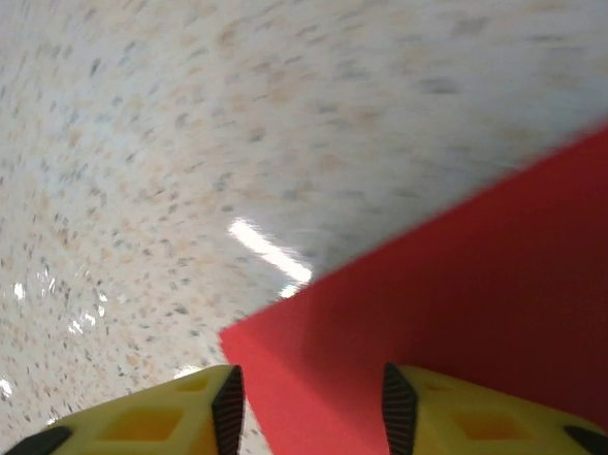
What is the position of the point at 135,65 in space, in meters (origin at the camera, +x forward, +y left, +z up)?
(0.115, 0.048, 0.046)

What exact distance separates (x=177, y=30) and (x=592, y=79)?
9.6 cm

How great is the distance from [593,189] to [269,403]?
0.316ft

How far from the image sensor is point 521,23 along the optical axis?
0.246 feet

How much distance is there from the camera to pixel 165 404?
7.0 centimetres

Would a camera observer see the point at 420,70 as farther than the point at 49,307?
No

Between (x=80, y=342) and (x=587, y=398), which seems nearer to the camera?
(x=587, y=398)

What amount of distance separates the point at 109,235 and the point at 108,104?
1.62 inches

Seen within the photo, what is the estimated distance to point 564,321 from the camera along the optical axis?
0.080 m

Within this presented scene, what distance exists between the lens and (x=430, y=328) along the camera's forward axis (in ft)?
0.304

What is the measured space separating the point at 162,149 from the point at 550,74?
0.096 m

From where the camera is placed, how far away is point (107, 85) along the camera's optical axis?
12.0 centimetres

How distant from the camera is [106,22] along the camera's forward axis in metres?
0.116

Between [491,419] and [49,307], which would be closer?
[491,419]

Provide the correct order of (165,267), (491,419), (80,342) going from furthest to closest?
(80,342) → (165,267) → (491,419)

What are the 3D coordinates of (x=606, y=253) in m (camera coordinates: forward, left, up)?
(0.075, -0.058, -0.005)

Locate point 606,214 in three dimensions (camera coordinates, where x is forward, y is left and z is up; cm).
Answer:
(7.4, -5.7, 0.3)

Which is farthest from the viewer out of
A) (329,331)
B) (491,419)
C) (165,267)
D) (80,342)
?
(80,342)

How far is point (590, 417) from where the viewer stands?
8.1 centimetres

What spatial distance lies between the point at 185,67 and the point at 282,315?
71 mm

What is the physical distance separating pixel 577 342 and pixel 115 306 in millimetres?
133

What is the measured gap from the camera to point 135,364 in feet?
0.453

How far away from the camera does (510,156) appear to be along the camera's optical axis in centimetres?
8.0
